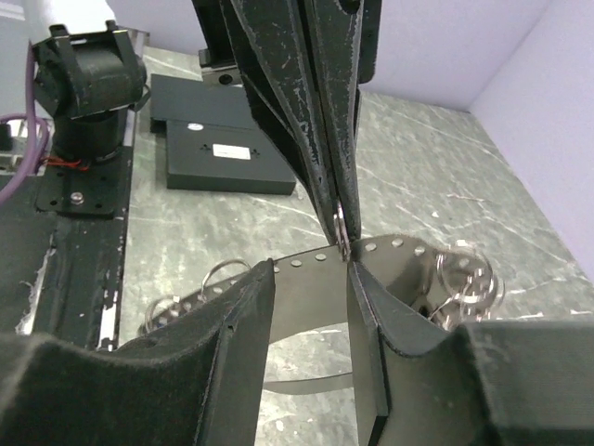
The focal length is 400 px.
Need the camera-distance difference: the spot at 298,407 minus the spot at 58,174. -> approximately -7.5 cm
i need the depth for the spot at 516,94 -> approximately 80.6 cm
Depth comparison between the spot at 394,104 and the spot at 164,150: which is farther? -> the spot at 394,104
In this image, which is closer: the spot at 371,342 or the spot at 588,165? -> the spot at 371,342
